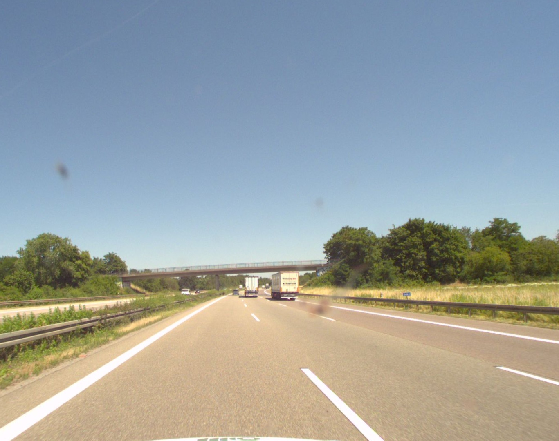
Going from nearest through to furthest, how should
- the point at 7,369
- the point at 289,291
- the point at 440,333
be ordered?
1. the point at 7,369
2. the point at 440,333
3. the point at 289,291

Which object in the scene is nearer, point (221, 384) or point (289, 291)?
point (221, 384)

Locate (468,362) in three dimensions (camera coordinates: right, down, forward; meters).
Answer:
(3.77, 2.87, 8.35)

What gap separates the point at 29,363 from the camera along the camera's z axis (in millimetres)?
7259

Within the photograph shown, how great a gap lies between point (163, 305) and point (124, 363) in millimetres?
20608

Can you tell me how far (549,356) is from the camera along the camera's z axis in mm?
9159

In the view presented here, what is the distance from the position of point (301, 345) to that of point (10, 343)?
23.1 feet

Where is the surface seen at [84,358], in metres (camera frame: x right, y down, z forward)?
(-4.44, 3.04, 8.13)

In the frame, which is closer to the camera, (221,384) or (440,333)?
(221,384)

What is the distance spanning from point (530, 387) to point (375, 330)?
8.49 metres

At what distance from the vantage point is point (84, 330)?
491 inches

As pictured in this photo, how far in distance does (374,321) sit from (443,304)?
8.27 metres

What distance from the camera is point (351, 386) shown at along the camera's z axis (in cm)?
611

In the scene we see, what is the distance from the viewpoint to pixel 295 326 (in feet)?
51.6

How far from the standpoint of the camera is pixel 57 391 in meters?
5.28

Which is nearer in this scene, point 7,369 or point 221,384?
point 221,384

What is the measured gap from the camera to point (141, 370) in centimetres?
701

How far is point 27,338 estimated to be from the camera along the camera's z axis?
27.4 feet

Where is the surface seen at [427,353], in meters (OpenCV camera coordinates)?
(3.35, 3.04, 9.33)

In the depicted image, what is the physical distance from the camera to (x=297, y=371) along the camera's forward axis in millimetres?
6959

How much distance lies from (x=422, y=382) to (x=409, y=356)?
100 inches

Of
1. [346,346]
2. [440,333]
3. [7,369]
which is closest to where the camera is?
[7,369]

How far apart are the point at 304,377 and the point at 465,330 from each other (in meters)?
10.1
